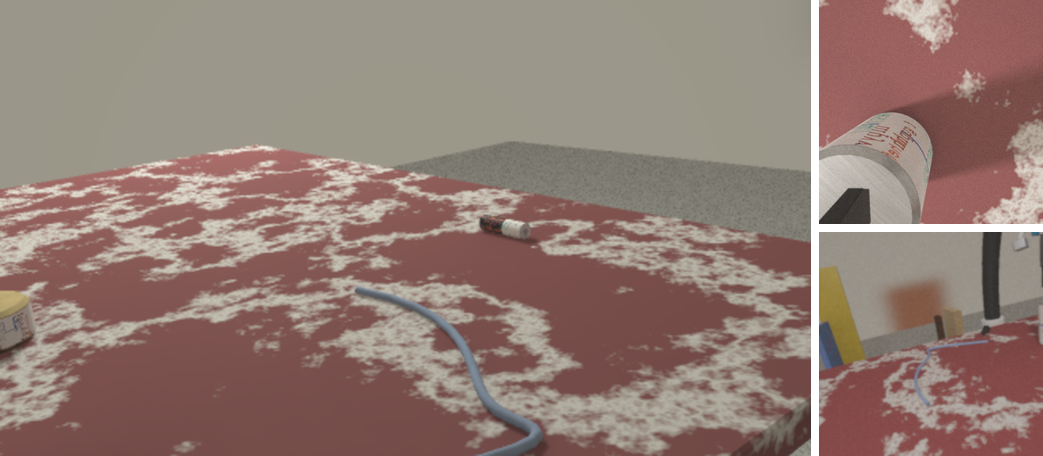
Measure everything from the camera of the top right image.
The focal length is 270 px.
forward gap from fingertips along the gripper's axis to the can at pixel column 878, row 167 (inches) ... 1.2
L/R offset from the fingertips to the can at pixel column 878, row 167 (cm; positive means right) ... -4.9
